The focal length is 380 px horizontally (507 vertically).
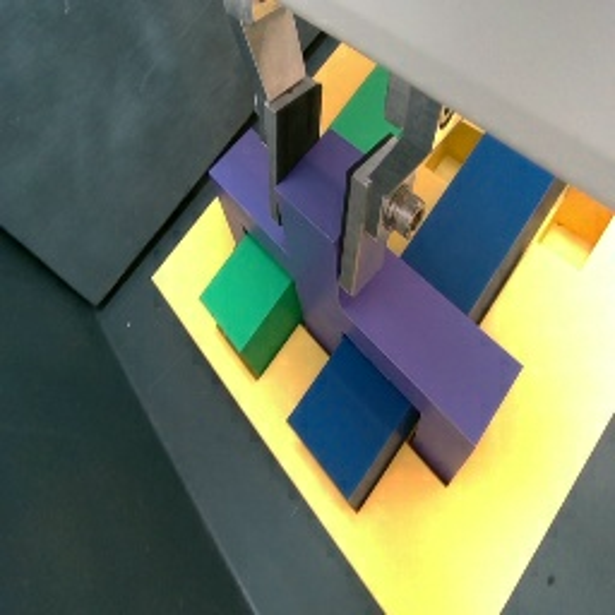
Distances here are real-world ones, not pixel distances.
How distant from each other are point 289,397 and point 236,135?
0.228 meters

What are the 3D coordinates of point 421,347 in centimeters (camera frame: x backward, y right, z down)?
(-15.3, 4.9, 1.1)

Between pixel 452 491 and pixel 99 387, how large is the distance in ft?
0.767

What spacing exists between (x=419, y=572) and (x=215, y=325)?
0.473 feet

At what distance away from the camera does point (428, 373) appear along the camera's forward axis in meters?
0.149

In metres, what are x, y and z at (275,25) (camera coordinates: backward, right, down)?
(-0.127, -0.009, -0.073)

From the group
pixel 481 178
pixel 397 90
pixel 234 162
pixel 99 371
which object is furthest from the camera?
pixel 99 371

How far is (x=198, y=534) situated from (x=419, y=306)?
173 millimetres

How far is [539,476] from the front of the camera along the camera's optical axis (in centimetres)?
15.7

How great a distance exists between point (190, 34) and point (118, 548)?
0.302 m

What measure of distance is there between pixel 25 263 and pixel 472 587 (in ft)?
1.153

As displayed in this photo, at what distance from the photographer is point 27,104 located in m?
0.291

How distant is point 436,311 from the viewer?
157mm

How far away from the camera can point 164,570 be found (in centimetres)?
19.9

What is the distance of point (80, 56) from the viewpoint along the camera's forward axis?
0.299 m

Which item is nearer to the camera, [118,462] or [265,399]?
[265,399]

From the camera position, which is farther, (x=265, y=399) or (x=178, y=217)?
(x=178, y=217)

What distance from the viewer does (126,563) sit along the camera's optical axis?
0.613 feet

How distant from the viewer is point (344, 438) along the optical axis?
157 mm

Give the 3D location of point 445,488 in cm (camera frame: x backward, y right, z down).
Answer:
(-16.5, 6.4, 5.9)

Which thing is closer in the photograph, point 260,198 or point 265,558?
point 260,198

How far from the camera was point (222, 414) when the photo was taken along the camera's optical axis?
0.870ft

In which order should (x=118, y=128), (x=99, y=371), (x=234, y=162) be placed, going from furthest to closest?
(x=118, y=128), (x=99, y=371), (x=234, y=162)
